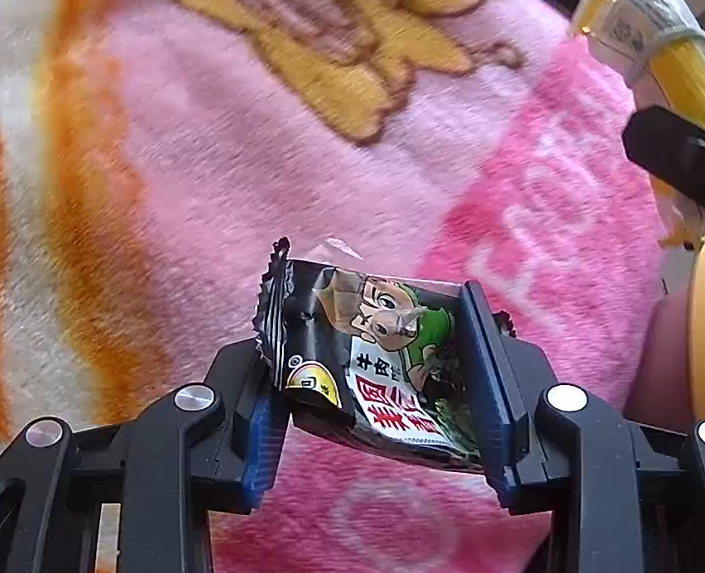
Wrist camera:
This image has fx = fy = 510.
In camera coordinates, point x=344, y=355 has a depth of 0.098 meters.
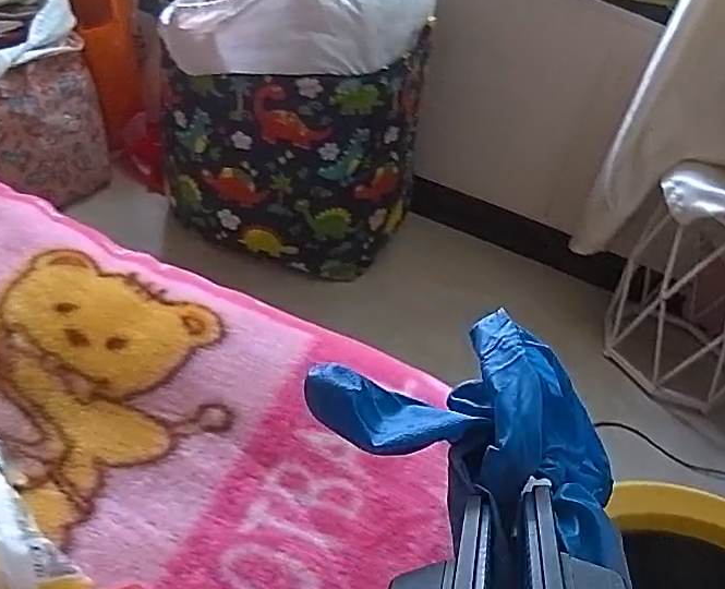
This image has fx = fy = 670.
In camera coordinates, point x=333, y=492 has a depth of 0.330 meters.
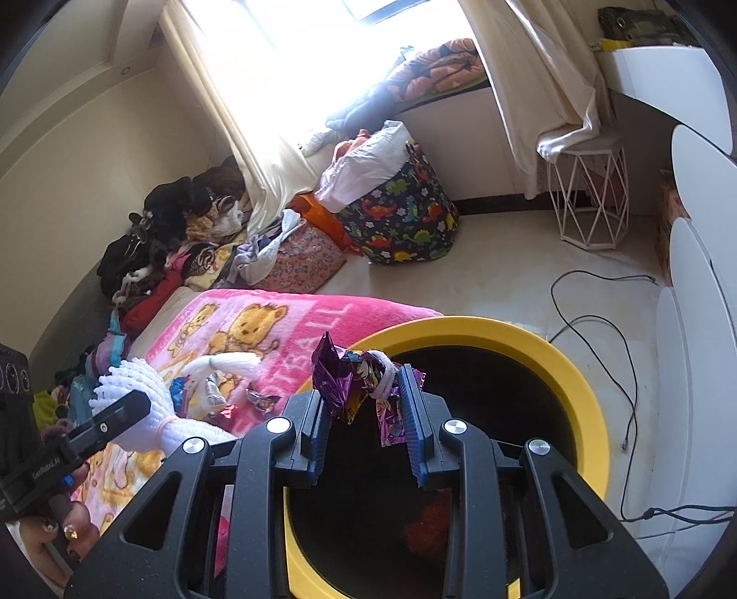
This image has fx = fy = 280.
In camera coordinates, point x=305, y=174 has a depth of 1.635 meters.
